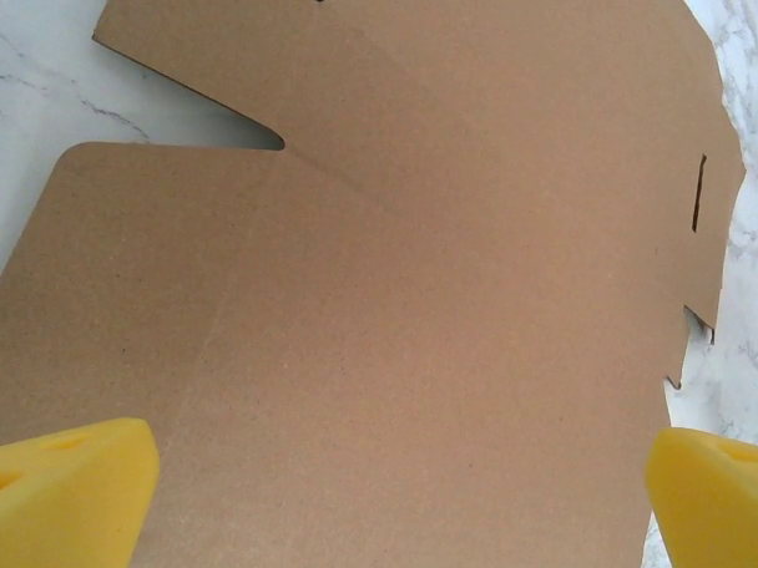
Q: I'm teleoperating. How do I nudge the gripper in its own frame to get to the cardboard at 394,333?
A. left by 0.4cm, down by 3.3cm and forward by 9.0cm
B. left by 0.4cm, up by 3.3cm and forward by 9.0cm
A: A.
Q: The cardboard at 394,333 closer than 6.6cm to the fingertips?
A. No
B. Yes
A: A.
